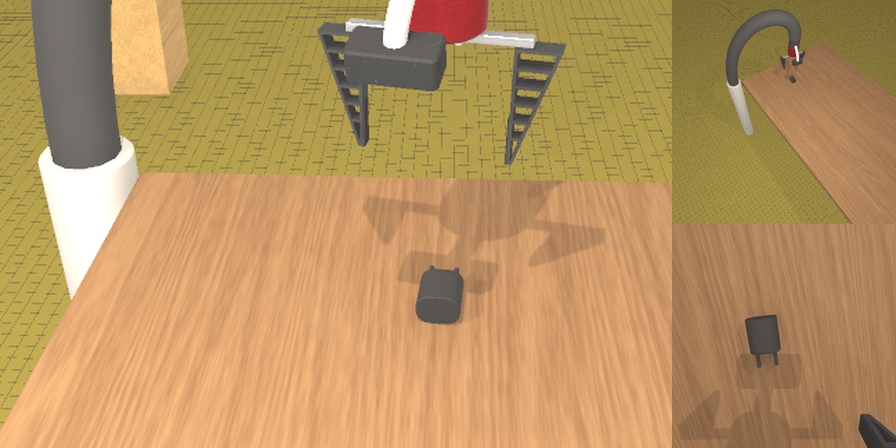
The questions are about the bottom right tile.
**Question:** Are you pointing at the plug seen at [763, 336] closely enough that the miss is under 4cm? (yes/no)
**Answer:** Yes

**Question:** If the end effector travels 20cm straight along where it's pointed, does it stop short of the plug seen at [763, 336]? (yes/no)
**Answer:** No

